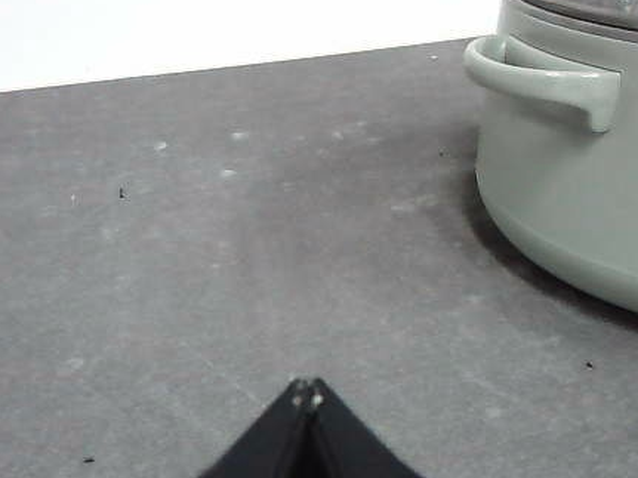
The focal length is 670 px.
deeper object, the surface at (453, 210) vs the surface at (187, 463) ... the surface at (453, 210)
camera proximity the surface at (585, 207) vs the surface at (432, 28) ... the surface at (585, 207)
the surface at (139, 469) distance to camera ... 26.4 centimeters
